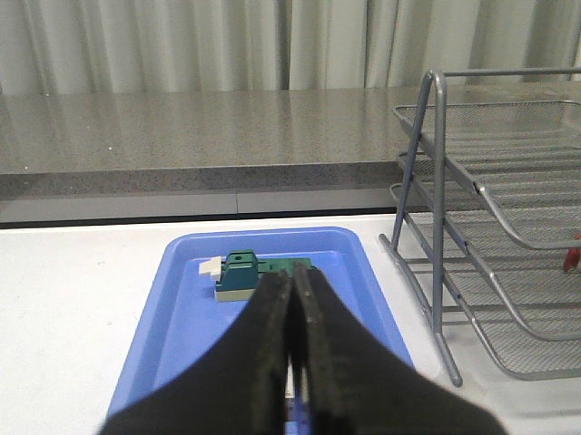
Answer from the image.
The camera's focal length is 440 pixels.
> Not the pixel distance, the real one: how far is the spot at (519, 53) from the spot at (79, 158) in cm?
114.2cm
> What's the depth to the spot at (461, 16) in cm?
118.7cm
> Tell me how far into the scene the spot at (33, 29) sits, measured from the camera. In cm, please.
118.3cm
